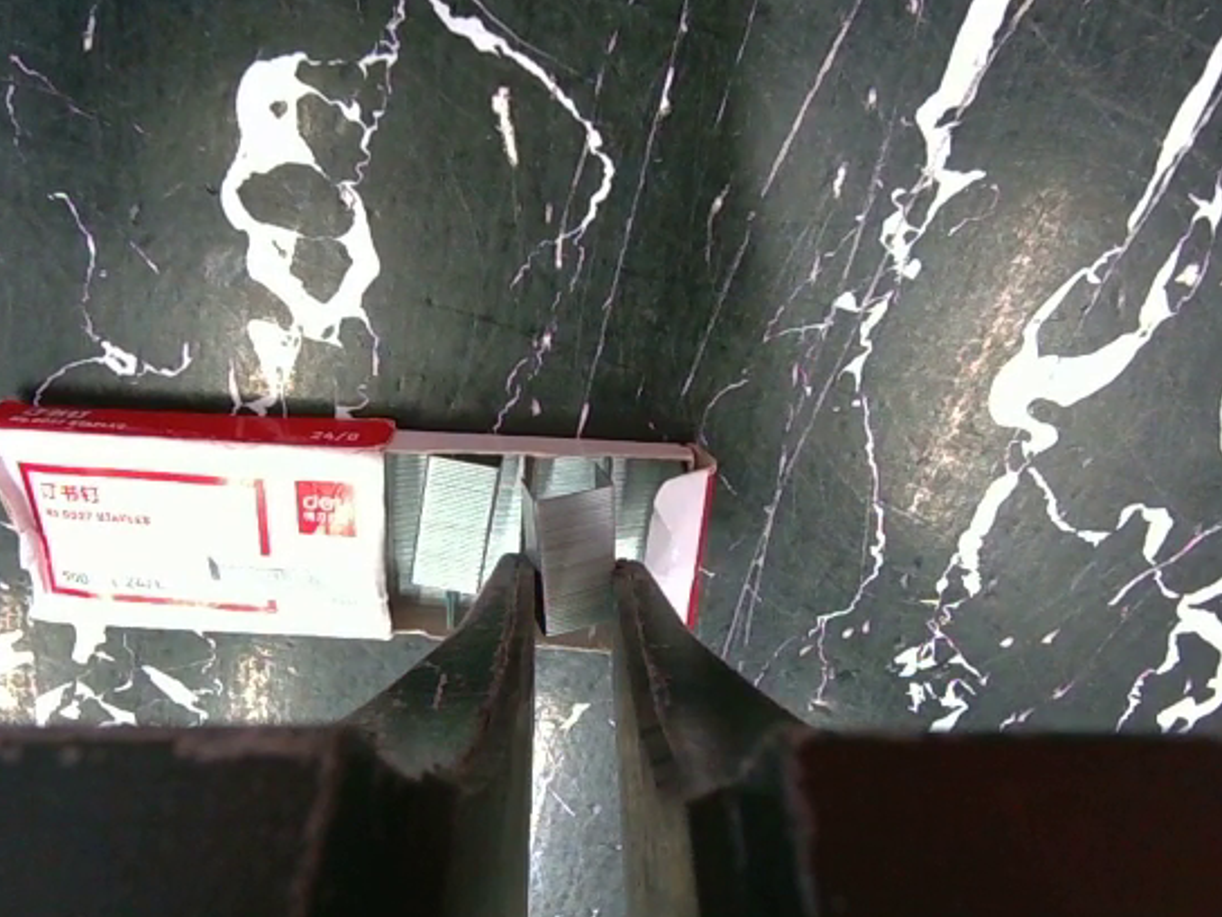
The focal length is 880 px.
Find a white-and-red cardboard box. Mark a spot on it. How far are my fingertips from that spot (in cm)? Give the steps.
Where the fingertips would meet: at (580, 587), depth ≈ 14.9 cm
White-and-red cardboard box: at (156, 518), depth ≈ 15.0 cm
Ahead = object depth − fingertip depth = 15.0 − 14.9 = 0.1 cm
Right of the fingertips ≈ -7.3 cm
Down from the fingertips ≈ -1.2 cm
Total distance = √(ahead² + right² + down²) = √(0.1² + (-7.3)² + (-1.2)²) = 7.4 cm
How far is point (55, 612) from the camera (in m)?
0.160
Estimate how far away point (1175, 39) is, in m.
0.127
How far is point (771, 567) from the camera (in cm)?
16.6
